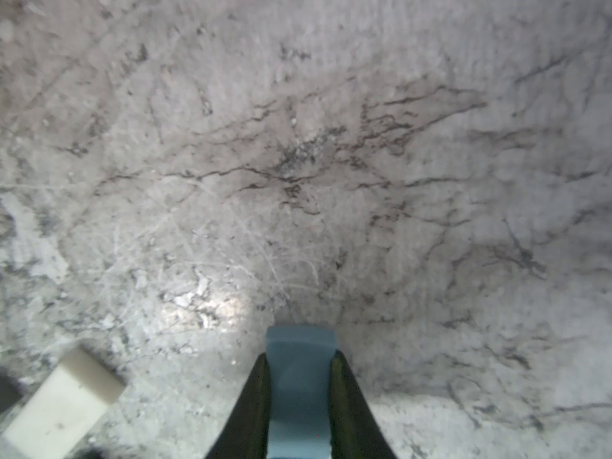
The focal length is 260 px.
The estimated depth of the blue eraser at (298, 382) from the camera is 9 centimeters.
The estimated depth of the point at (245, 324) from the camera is 10 centimeters.
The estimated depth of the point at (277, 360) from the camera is 8 centimeters.
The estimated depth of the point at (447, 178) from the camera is 9 centimeters.
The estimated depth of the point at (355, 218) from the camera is 9 centimeters.
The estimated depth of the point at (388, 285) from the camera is 10 centimeters.
